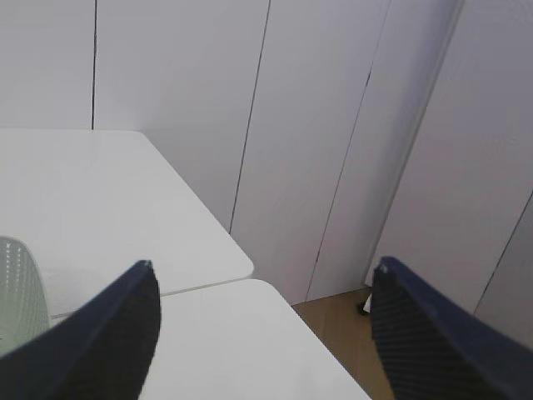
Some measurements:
Q: How far is the basket near (16, 291) laterally from where the fingertips are in millimetres?
A: Left: 221 mm
Q: Along the tool's pointing axis, how far past the tip is the basket near (16, 291) in millimetres?
A: Around 206 mm
